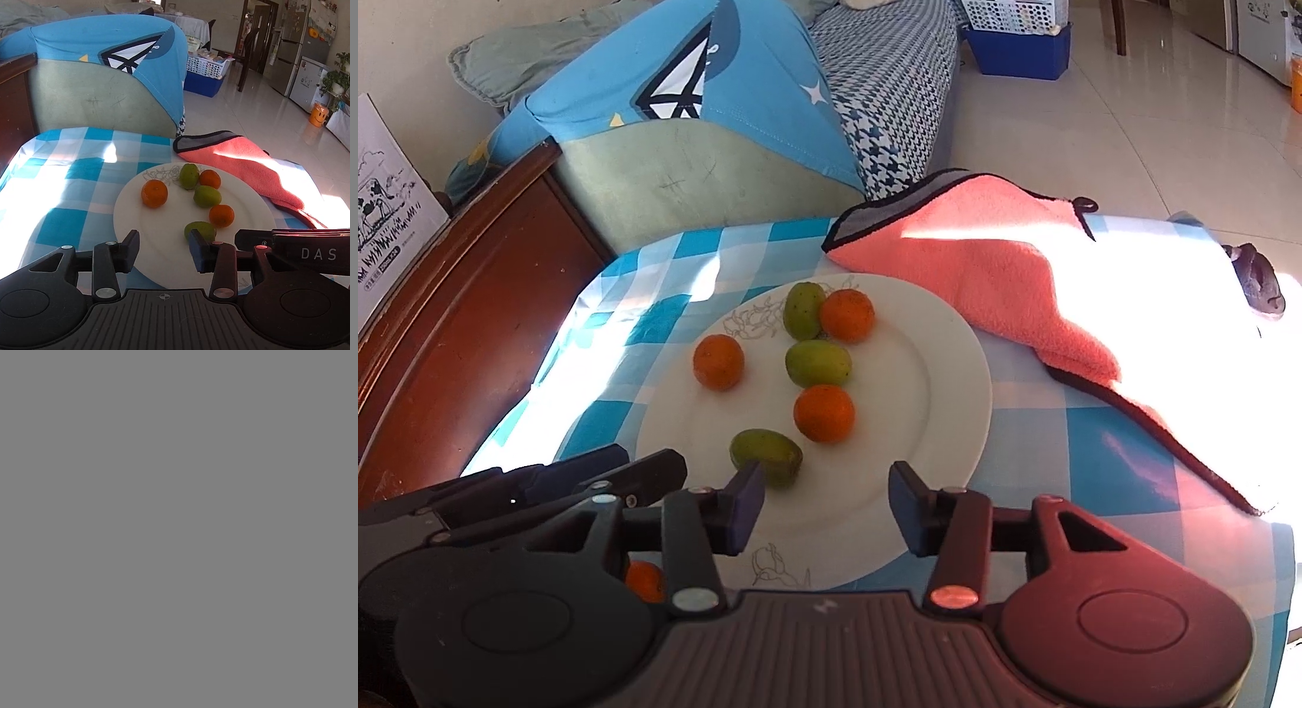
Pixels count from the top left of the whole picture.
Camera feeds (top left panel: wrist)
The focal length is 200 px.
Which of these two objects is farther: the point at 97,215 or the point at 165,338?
the point at 97,215

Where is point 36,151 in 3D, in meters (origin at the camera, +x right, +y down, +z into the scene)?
(-0.263, -0.049, 0.315)

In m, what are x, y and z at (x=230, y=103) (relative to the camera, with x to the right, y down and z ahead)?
(0.496, -0.631, 1.656)

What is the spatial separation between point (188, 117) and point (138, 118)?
37.32 inches

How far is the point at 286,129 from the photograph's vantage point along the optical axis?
1.517 metres

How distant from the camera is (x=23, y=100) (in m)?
0.286

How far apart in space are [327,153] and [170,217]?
178.8 centimetres

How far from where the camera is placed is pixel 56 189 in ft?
0.821

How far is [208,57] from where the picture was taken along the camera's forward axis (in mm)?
1449

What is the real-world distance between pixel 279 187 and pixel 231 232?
4.74 inches

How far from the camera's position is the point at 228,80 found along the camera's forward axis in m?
2.390

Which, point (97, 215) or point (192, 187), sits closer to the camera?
point (97, 215)

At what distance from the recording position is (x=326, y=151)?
1.427 metres

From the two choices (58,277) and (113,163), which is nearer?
(58,277)

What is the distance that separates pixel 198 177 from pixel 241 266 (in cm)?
19.0

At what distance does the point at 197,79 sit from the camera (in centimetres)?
160.0

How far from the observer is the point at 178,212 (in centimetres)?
24.7
